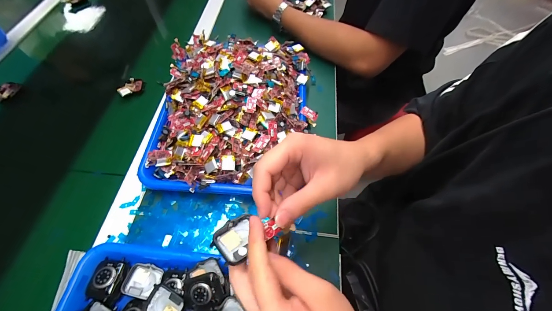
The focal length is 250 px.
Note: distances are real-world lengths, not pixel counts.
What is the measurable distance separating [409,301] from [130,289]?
1.149ft

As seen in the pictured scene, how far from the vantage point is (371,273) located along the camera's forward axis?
0.394 m

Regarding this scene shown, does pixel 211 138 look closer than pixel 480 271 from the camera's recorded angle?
No

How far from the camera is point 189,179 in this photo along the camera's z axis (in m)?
0.341

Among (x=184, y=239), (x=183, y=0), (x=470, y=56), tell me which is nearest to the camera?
(x=184, y=239)

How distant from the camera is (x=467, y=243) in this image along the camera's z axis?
9.51 inches

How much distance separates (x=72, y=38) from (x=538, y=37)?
1515 mm

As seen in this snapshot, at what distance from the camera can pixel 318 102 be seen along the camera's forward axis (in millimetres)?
520

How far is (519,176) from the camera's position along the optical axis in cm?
20.0

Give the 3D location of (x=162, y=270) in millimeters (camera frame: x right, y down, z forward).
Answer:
(-147, 149, 319)

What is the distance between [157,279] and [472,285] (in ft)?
1.144

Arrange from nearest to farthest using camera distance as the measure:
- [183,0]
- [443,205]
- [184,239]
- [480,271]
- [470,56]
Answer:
[480,271] < [443,205] < [184,239] < [183,0] < [470,56]

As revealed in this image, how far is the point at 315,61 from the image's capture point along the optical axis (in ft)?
1.698

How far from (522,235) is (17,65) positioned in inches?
37.08

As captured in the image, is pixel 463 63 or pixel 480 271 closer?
pixel 480 271

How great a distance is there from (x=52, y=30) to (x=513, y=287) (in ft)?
5.252

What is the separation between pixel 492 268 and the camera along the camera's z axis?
8.59 inches

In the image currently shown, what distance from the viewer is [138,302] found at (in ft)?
0.956

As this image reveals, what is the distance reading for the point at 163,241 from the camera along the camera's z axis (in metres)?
0.340

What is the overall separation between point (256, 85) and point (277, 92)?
0.118ft

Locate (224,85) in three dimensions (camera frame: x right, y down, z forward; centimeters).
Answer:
(-8.0, -10.9, 38.5)

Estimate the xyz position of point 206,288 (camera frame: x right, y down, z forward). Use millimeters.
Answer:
(-79, 151, 280)
